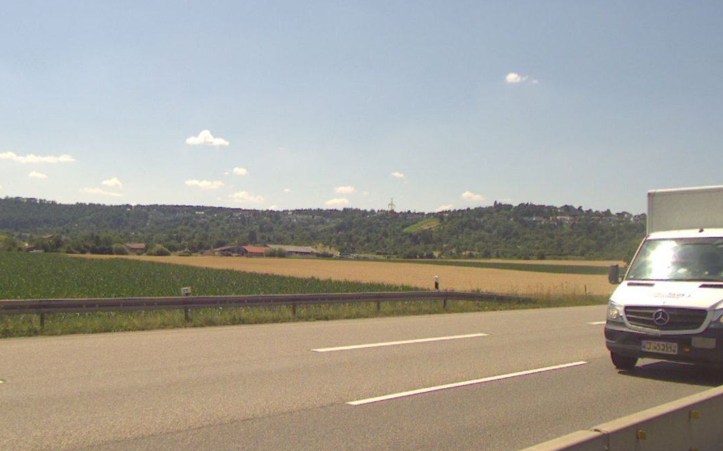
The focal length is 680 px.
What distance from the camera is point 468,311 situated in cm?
2530

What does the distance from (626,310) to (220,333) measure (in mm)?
8209

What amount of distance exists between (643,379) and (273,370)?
5.26m

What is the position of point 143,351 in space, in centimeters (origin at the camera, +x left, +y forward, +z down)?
(386, 1145, 214)

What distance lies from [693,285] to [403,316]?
466 inches

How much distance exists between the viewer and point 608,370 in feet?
35.8

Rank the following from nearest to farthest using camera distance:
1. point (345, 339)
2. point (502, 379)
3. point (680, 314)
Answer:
point (502, 379) < point (680, 314) < point (345, 339)

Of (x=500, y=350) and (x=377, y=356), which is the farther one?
(x=500, y=350)

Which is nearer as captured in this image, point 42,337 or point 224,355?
point 224,355

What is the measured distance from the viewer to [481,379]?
31.7 ft

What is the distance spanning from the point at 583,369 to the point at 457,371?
212 cm

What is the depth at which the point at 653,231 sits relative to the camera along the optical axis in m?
12.4

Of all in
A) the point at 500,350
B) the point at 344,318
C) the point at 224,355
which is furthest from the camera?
the point at 344,318

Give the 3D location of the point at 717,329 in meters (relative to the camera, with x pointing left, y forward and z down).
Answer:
(-4.93, 10.35, 1.43)

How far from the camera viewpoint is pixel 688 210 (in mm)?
13107

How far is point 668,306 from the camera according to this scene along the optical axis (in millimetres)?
10881

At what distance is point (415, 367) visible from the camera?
10.7m

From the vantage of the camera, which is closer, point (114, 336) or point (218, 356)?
point (218, 356)

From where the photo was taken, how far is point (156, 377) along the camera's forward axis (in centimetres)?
879

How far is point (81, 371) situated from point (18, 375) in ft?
2.80

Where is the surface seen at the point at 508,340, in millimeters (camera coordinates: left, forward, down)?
(-3104, 15155, 2422)

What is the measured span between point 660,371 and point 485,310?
50.0ft

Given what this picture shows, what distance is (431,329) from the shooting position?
1746 cm
